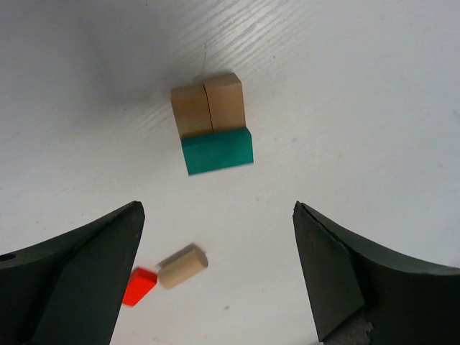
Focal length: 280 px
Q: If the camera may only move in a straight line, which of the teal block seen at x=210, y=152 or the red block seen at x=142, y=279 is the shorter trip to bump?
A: The teal block
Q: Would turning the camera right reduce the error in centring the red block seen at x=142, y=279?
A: No
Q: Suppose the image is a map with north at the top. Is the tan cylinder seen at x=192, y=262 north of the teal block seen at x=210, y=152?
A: No
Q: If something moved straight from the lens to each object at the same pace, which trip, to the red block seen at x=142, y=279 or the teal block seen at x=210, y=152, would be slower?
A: The red block
